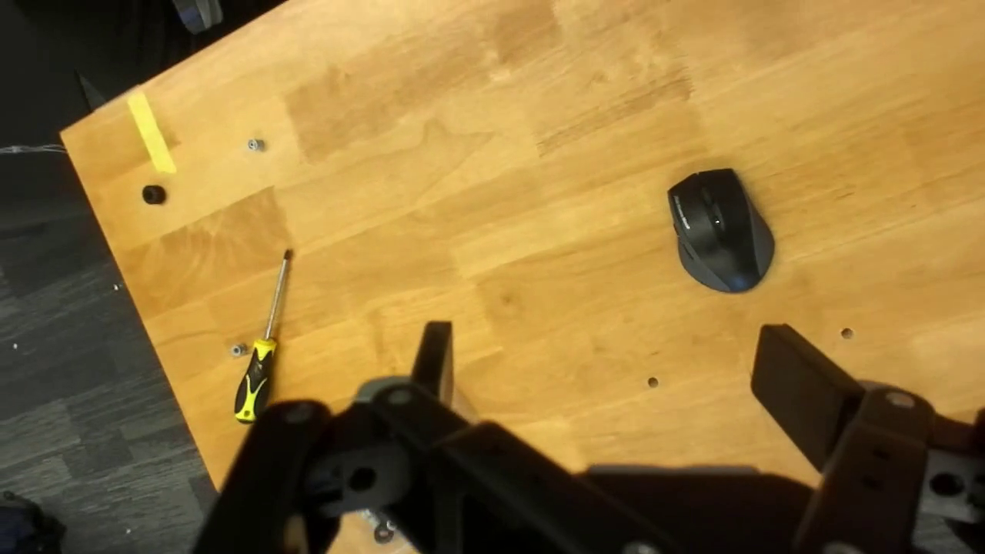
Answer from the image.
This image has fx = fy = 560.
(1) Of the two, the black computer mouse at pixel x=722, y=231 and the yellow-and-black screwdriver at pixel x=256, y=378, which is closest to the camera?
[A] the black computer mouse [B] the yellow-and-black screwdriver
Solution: A
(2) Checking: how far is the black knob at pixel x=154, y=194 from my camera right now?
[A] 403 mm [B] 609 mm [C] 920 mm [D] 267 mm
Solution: B
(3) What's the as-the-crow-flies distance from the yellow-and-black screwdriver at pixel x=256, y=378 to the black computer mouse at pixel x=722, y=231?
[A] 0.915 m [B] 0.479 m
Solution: B
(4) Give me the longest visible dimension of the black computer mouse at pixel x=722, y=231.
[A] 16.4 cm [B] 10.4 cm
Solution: B
